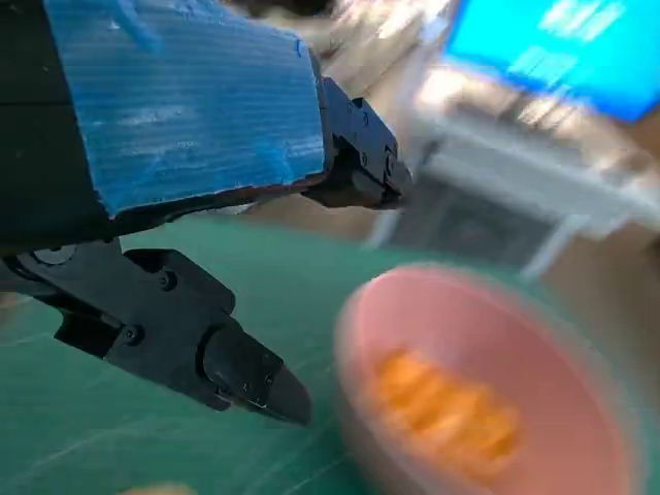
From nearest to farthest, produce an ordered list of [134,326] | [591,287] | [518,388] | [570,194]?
[134,326] < [518,388] < [570,194] < [591,287]

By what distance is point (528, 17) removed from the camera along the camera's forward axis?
105.1 cm

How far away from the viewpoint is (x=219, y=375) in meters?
0.09

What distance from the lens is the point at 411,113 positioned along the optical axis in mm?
1091

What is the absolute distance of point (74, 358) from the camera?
0.931 feet

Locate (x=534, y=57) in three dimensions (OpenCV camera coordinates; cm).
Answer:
(56.3, -52.8, 109.4)

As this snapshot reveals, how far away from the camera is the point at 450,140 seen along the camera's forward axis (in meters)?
1.10

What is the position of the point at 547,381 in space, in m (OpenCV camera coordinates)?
(0.172, 0.103, 0.315)

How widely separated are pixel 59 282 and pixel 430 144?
3.739ft

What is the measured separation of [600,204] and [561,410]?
38.47 inches

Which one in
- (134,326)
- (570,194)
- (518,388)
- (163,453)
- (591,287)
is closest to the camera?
(134,326)

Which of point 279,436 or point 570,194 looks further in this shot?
point 570,194

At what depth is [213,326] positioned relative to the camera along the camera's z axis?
90mm

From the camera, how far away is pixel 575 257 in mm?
2547

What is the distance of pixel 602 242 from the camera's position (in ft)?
9.44

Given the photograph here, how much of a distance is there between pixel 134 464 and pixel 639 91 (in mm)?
1375

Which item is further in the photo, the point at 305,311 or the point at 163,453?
the point at 305,311

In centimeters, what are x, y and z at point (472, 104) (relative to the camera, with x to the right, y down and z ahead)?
(45.2, -45.7, 126.3)

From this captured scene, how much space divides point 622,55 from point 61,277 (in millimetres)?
1369

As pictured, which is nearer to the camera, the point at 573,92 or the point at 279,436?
the point at 279,436

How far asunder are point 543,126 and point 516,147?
313 mm

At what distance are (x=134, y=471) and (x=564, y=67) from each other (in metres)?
1.30

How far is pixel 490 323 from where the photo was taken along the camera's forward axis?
13.43 inches
